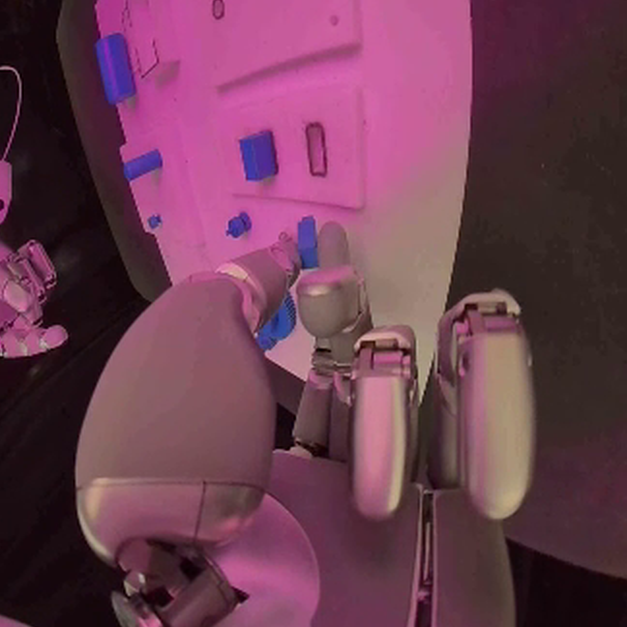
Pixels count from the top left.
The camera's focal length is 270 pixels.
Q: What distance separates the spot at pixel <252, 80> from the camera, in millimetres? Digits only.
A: 143
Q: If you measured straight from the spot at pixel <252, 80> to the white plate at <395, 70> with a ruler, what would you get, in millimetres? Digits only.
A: 93
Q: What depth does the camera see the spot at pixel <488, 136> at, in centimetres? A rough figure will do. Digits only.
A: 10
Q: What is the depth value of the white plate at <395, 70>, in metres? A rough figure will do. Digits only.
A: 0.10
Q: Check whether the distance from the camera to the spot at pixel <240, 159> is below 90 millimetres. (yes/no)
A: no
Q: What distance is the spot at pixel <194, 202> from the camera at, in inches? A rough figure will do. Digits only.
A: 10
